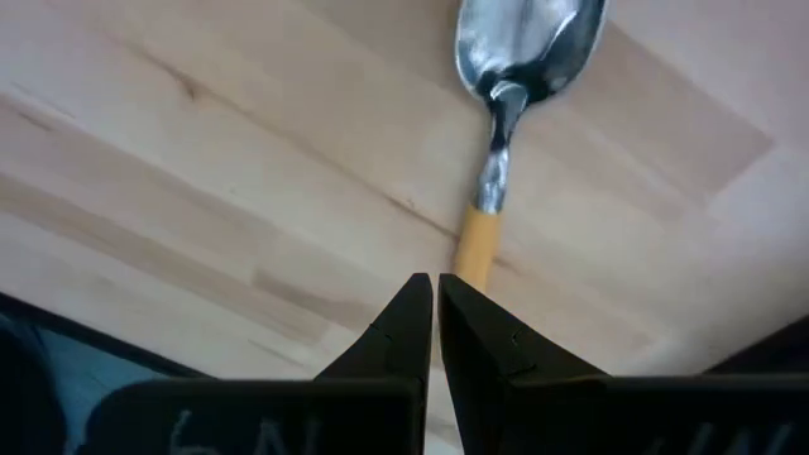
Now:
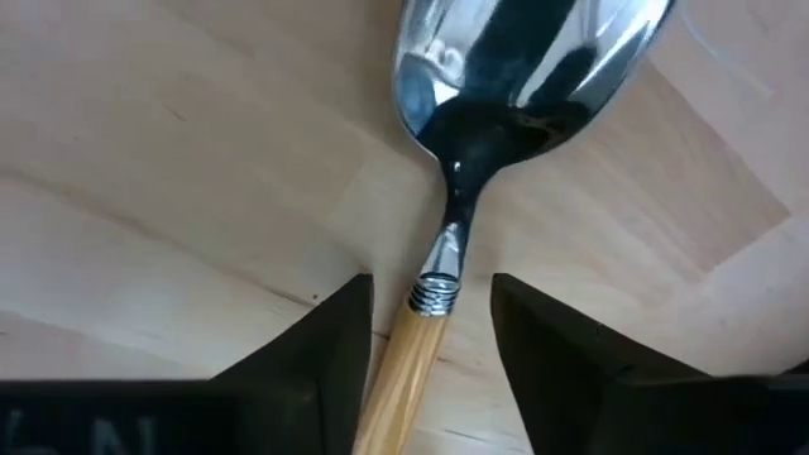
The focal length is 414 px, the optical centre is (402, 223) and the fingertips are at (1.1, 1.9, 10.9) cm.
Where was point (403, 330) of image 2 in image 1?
[470, 226]
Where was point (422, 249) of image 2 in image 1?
[479, 168]
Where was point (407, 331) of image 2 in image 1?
[473, 227]
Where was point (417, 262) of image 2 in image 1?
[478, 181]
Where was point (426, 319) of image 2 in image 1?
[484, 216]
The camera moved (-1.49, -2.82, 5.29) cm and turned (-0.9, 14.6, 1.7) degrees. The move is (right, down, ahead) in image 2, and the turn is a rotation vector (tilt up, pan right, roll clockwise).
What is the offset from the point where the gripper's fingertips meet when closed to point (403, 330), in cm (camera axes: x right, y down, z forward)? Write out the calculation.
Match in image 1: (470, 226)
Lens distortion: small
Without the rotation = (470, 226) rotated by (0.9, -14.6, -1.7) degrees = (364, 219)
Parallax in y = 219 − 330 = -111 px
Pixels from centre = 219 − 223 = -4 px
Depth = (focal length × move down − pixels from centre × move ahead) / parallax = (414 × (-2.82) − (-4) × 5.29) / (-111) = (-1167.48 − (-21.16)) / (-111) = -1146.32 / (-111) = 10.3 cm
Right of the camera = (x − centre x) × depth / focal length = (403 − 402) × 10.3 / 414 = 0.0 cm
Down from the camera = (y − centre y) × depth / focal length = (330 − 223) × 10.3 / 414 = 2.7 cm
Offset = (right, down, depth) − fingertips = (0.0, 2.7, 10.3) − (1.1, 1.9, 10.9) = (-1.1, 0.8, -0.6) cm
If I closed now, would that point be between the fingertips? yes
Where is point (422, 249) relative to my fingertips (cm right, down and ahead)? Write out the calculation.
Match in image 1: (479, 168)
Lens distortion: small
Without the rotation = (479, 168) rotated by (0.9, -14.6, -1.7) degrees = (371, 161)
Parallax in y = 161 − 249 = -88 px
Pixels from centre = 161 − 223 = -62 px
Depth = (focal length × move down − pixels from centre × move ahead) / parallax = (414 × (-2.82) − (-62) × 5.29) / (-88) = (-1167.48 − (-327.98)) / (-88) = -839.5 / (-88) = 9.5 cm
Right of the camera = (x − centre x) × depth / focal length = (422 − 402) × 9.5 / 414 = 0.5 cm
Down from the camera = (y − centre y) × depth / focal length = (249 − 223) × 9.5 / 414 = 0.6 cm
Offset = (right, down, depth) − fingertips = (0.5, 0.6, 9.5) − (1.1, 1.9, 10.9) = (-0.6, -1.3, -1.4) cm
If I closed now, would that point be between the fingertips? maybe
